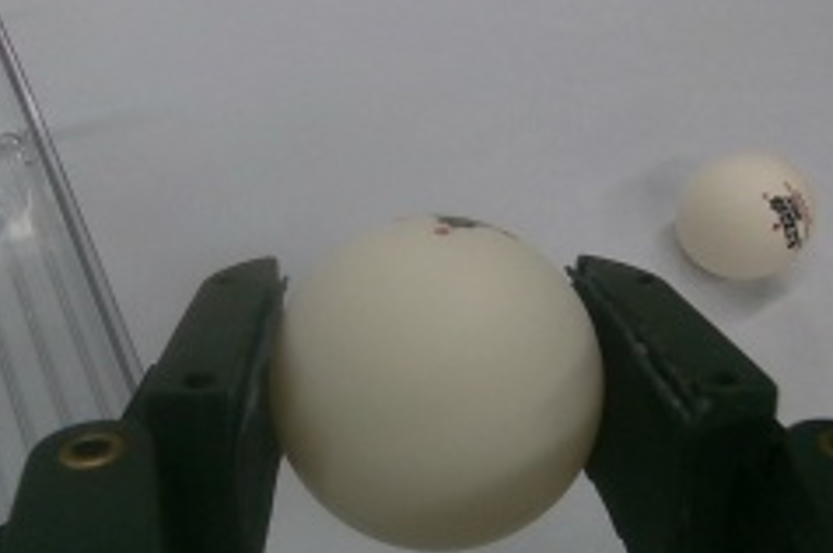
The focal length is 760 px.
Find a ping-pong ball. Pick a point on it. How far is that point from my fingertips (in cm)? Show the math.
Where the fingertips would meet: pixel (418, 323), depth ~ 11.4 cm
Ping-pong ball: pixel (747, 208), depth ~ 22.1 cm
Ahead = object depth - fingertip depth = 22.1 - 11.4 = 10.7 cm
Right of the fingertips ~ 10.5 cm
Down from the fingertips ~ -2.7 cm
Straight-line distance = sqrt(ahead**2 + right**2 + down**2) = sqrt(10.7**2 + 10.5**2 + (-2.7)**2) = 15.2 cm
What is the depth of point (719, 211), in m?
0.225
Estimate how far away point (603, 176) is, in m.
0.269
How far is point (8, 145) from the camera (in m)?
0.249
